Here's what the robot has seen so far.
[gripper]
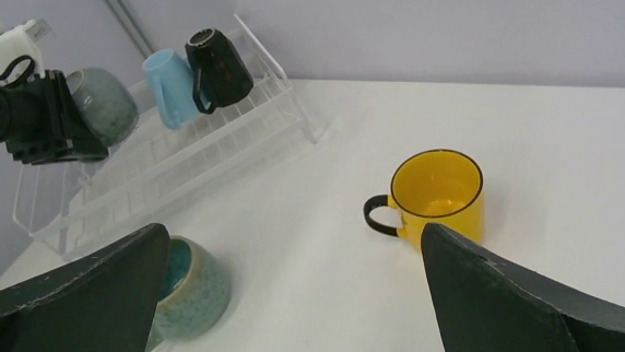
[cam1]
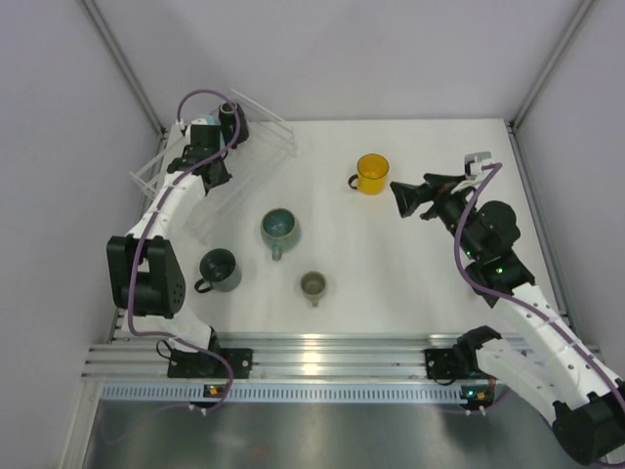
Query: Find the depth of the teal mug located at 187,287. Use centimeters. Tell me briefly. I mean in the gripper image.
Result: The camera is separated from the teal mug located at 187,287 by 44.5 cm.
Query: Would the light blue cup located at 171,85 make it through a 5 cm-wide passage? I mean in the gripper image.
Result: no
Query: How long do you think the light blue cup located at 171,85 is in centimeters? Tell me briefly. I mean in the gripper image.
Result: At full length, the light blue cup located at 171,85 measures close to 12.4 cm.
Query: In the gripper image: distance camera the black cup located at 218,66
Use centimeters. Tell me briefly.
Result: The black cup located at 218,66 lies at roughly 67.5 cm from the camera.
